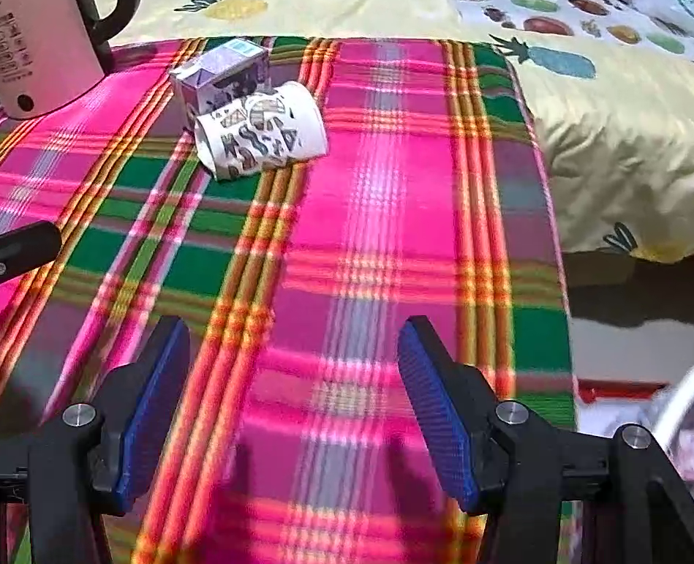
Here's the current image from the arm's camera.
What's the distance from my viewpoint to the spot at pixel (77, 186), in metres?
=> 0.293
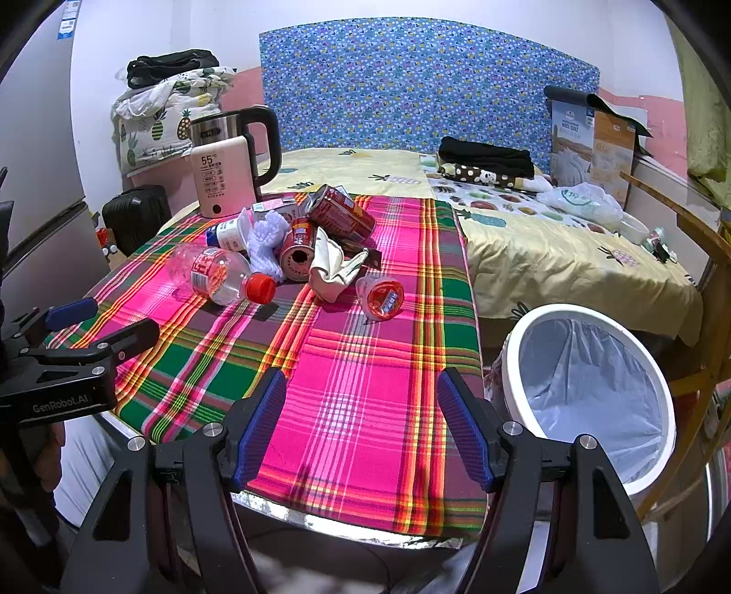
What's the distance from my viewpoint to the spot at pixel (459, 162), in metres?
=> 1.021
